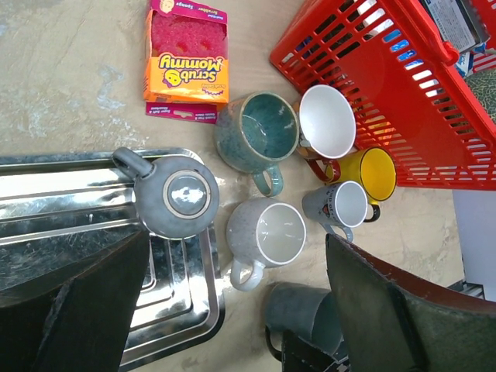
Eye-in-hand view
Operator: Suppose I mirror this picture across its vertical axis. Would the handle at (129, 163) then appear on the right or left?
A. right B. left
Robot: A.
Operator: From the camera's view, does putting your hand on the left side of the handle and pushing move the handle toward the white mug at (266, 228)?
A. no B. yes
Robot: B.
